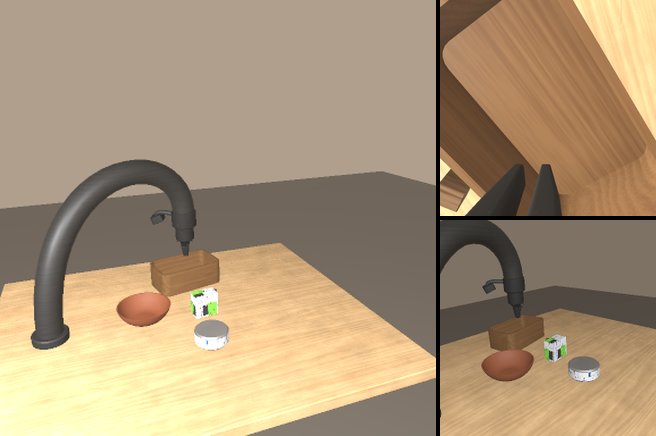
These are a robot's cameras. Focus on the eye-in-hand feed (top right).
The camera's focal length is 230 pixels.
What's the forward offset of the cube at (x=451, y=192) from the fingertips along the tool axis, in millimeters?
68 millimeters
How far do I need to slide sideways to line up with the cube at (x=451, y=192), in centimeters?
left by 9.6 centimeters
